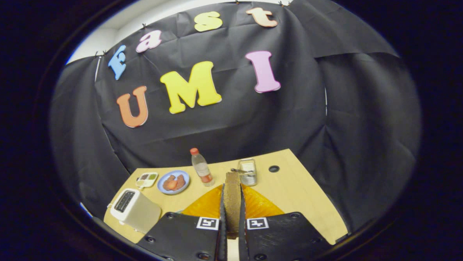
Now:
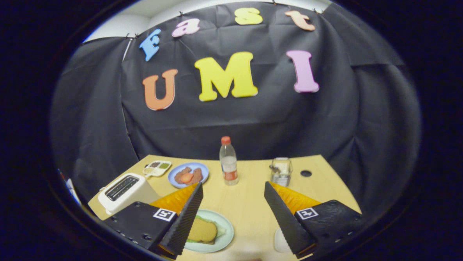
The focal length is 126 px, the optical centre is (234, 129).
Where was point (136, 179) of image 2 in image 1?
[133, 192]
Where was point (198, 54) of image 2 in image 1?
[162, 69]
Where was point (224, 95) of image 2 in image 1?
[191, 105]
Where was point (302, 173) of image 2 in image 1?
[270, 169]
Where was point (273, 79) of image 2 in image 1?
[234, 84]
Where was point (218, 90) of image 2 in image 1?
[185, 101]
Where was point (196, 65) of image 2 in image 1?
[161, 80]
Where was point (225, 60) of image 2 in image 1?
[187, 72]
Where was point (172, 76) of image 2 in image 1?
[142, 93]
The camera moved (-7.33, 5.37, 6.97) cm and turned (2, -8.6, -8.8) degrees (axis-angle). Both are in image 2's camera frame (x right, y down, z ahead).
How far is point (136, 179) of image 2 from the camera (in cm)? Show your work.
Match in image 1: (133, 192)
Lens distortion: too large to triangulate
Estimated depth ≈ 27.8 cm
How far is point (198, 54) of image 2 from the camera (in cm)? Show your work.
Match in image 1: (162, 69)
Lens distortion: too large to triangulate
Estimated depth ≈ 65.5 cm
